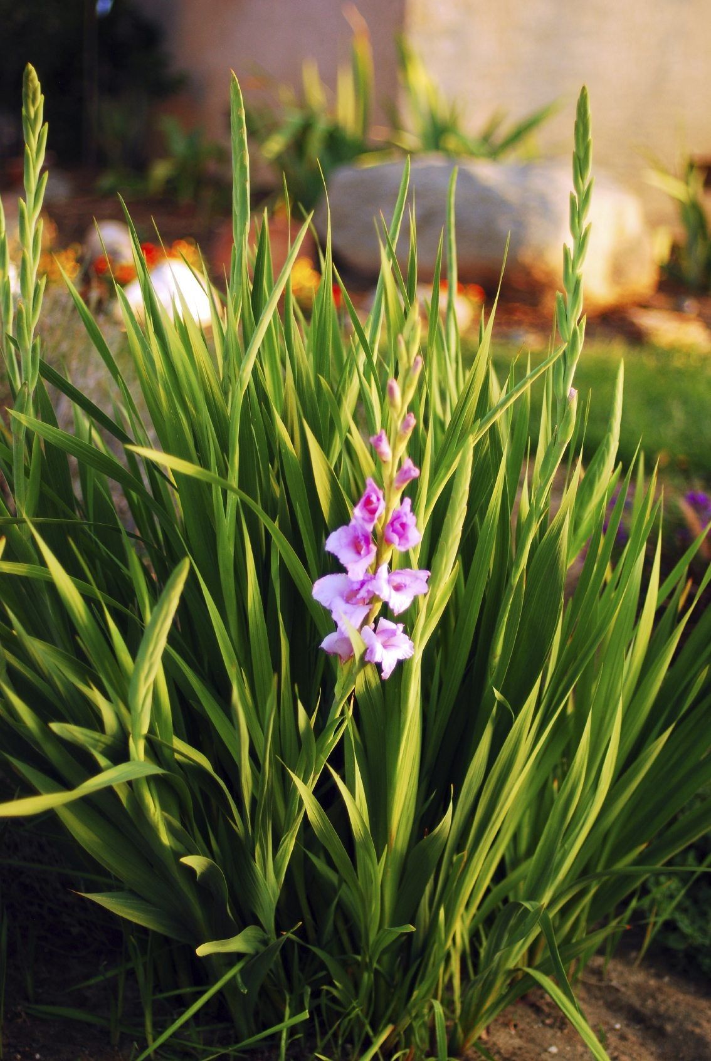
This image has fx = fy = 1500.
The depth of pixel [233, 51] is 559 cm.
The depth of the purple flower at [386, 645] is 138 cm.
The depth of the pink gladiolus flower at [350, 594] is 137 cm.
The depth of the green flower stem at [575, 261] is 140 cm.
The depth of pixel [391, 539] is 135 cm.
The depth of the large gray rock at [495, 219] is 405 cm.
